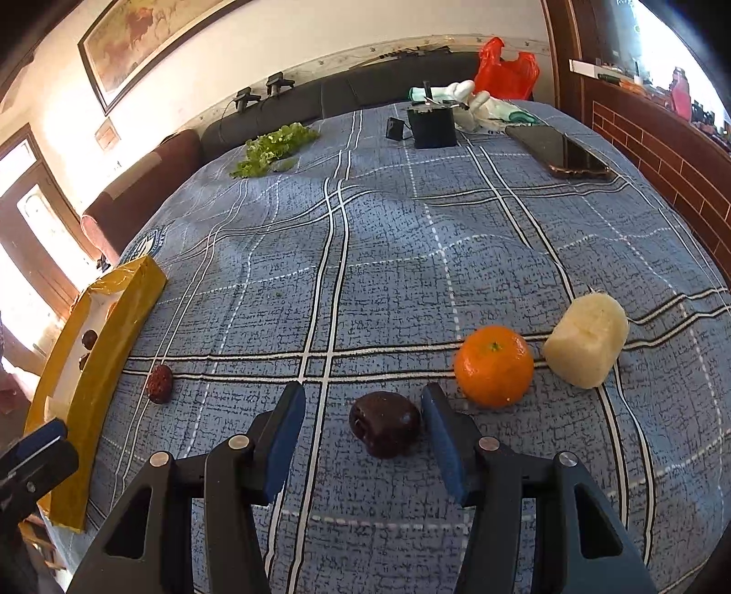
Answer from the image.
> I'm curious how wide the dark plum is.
0.026 metres
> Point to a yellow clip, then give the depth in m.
I don't see the yellow clip anywhere in the frame.
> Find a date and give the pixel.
(160,383)
